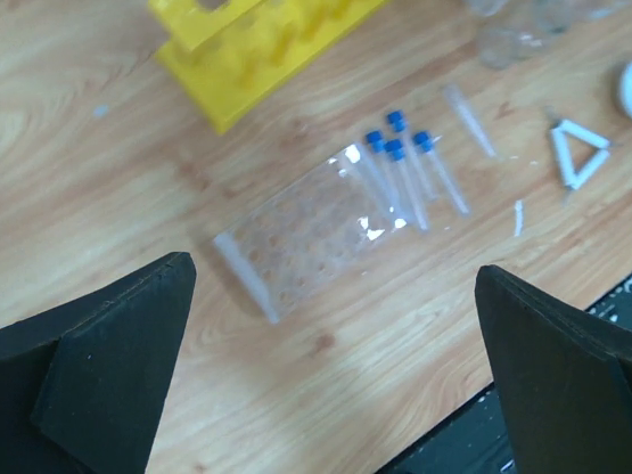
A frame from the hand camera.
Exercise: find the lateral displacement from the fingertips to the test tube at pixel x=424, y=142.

Right 7.3cm

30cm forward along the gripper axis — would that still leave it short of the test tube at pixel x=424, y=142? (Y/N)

N

